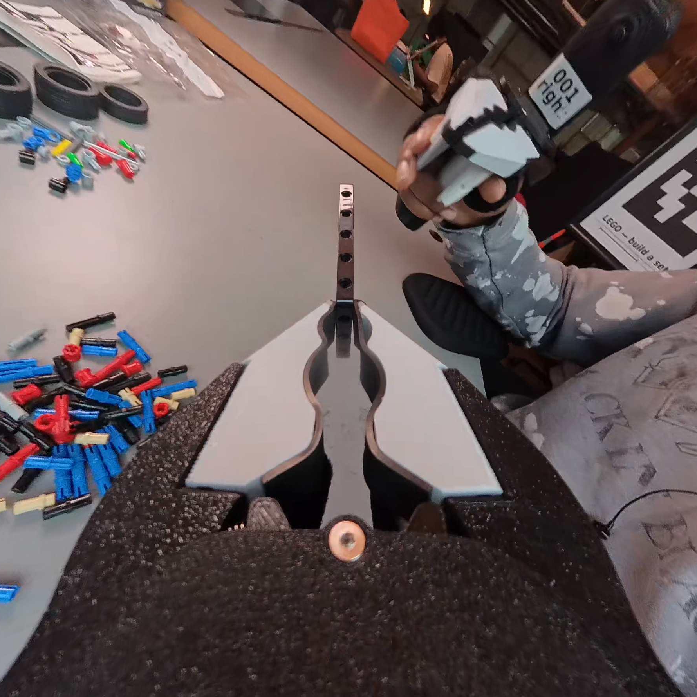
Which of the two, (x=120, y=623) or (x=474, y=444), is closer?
(x=120, y=623)

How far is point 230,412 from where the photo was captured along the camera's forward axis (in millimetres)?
80

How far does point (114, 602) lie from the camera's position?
1.80 inches

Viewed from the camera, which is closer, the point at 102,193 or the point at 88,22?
the point at 102,193

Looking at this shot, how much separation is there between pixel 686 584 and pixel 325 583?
285mm

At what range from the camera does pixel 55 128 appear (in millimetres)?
244

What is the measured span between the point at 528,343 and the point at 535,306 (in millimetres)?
60

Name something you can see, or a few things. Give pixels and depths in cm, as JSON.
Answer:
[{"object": "black holed beam", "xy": [345, 242], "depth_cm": 15.0}, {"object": "grey counter", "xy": [197, 222], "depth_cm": 27.8}, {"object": "table", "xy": [221, 222], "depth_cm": 29.6}]

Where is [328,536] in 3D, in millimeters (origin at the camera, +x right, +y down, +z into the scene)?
(-3, 31, 54)

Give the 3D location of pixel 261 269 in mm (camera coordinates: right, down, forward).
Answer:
(-81, -75, 290)

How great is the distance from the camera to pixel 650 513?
0.23m

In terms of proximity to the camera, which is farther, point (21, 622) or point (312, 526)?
point (312, 526)

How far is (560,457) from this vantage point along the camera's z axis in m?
0.29

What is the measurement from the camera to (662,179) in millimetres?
592

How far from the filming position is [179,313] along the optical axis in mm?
220

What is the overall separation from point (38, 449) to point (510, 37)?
6.76 meters

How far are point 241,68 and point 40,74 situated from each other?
0.41 m

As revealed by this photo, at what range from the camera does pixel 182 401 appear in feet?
0.62
